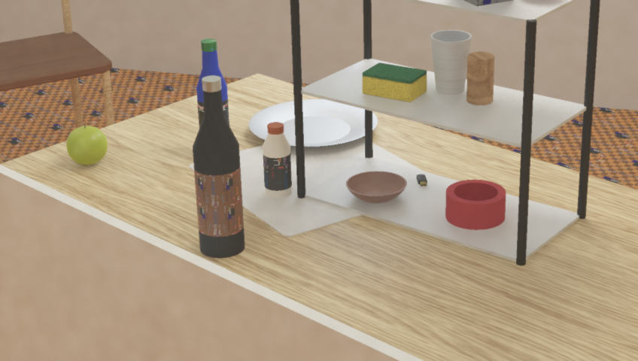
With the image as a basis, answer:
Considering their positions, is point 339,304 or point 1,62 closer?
point 339,304

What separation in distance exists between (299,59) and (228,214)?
0.31m

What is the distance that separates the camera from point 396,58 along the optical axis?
5.00 meters

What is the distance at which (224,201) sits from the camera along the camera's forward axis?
80.16 inches

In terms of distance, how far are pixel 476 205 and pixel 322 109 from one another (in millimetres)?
637

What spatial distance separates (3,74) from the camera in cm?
395.5

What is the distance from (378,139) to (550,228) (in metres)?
0.52

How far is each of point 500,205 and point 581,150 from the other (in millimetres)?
165

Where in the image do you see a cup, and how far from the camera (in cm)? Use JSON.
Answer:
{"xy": [450, 60], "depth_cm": 212.5}

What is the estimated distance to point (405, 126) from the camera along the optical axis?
2591 mm

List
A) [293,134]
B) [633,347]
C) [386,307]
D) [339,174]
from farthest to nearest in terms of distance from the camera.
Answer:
[293,134]
[339,174]
[386,307]
[633,347]

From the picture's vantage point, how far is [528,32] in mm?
1861

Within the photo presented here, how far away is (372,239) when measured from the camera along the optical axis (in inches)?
83.63

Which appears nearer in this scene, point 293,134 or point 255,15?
point 293,134

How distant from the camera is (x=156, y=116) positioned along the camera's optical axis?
8.812 feet

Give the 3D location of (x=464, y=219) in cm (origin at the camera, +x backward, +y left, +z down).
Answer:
(-212.6, -24.7, 6.6)

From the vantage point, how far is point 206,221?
2.06 m

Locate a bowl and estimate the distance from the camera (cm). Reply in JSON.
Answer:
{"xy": [376, 186], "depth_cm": 228.9}

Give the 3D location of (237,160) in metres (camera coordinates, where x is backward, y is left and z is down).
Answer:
(-2.030, 0.132, -0.032)
